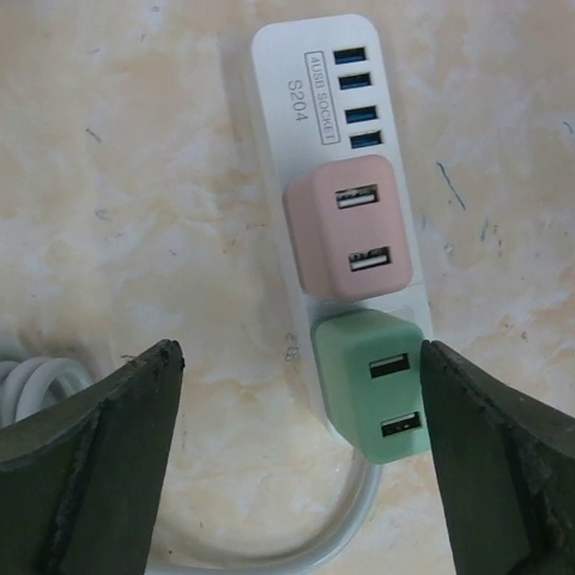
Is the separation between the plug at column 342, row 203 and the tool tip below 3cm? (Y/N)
N.

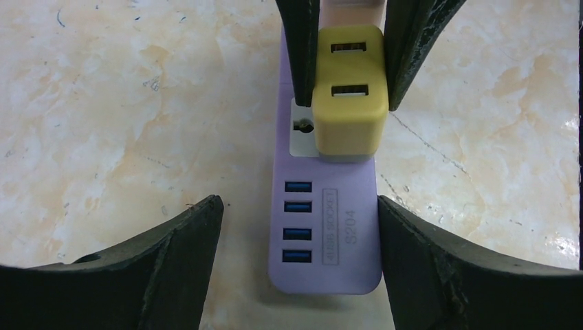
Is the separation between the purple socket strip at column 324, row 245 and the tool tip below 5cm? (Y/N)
Y.

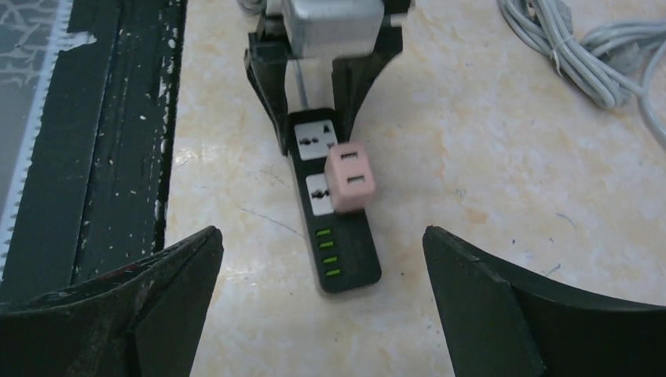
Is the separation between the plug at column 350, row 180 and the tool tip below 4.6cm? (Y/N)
N.

